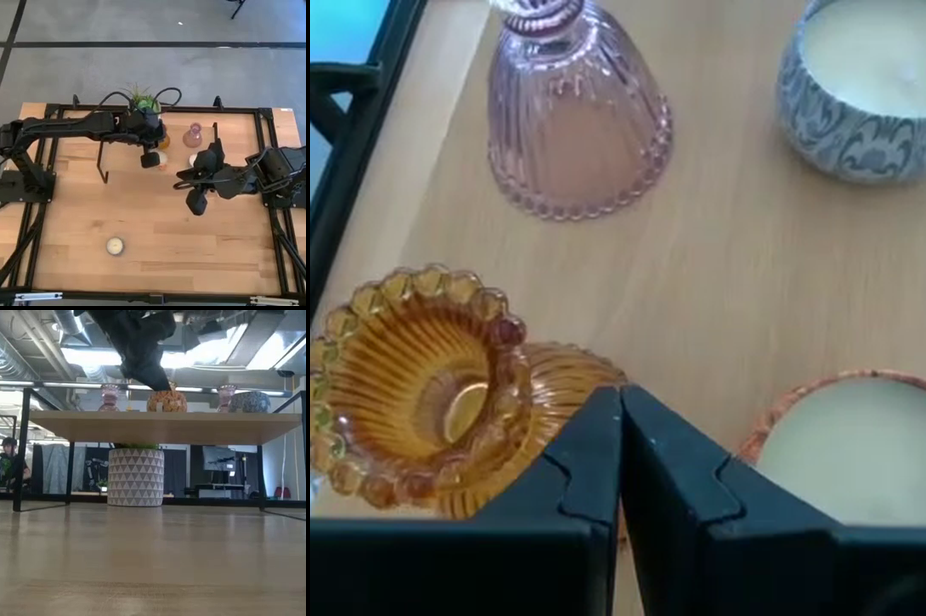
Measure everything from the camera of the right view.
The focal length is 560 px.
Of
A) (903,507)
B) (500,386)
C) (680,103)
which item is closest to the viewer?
(500,386)

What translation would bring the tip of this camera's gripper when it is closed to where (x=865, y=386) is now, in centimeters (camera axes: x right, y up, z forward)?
(5.6, 0.3, 2.1)

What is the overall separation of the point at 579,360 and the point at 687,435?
84 mm

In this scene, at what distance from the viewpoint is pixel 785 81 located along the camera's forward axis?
0.571 ft

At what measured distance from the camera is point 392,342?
0.294ft

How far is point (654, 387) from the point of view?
169mm

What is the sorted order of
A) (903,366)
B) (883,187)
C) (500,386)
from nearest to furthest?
(500,386)
(903,366)
(883,187)

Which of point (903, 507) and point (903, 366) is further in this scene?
point (903, 366)

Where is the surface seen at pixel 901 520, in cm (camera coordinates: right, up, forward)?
(5.9, -4.5, 12.2)

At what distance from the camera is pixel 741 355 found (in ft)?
0.557

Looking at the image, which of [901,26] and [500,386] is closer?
[500,386]

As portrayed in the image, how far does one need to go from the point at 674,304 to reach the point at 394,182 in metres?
0.291

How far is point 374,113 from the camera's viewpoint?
1.333 ft

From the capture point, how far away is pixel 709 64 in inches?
8.41

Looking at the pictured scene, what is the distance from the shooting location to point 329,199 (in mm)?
374

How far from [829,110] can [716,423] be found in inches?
3.68

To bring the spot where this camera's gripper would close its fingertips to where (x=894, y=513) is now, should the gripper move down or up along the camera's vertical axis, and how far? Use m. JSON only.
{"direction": "down", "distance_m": 0.023}

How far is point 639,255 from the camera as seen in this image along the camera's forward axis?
18.6 centimetres

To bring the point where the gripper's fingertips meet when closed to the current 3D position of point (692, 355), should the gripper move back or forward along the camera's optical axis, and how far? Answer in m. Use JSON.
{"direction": "forward", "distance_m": 0.062}

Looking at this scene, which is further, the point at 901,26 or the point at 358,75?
the point at 358,75

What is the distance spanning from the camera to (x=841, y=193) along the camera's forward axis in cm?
18.6

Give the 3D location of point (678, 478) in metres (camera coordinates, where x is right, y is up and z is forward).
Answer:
(0.007, -0.021, 0.069)

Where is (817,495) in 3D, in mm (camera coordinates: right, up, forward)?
(43, -41, 125)

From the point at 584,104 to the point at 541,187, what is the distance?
0.032 metres

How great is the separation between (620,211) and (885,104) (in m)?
0.084

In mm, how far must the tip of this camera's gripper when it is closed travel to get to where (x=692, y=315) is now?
73

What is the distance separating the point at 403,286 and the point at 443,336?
1.1 centimetres
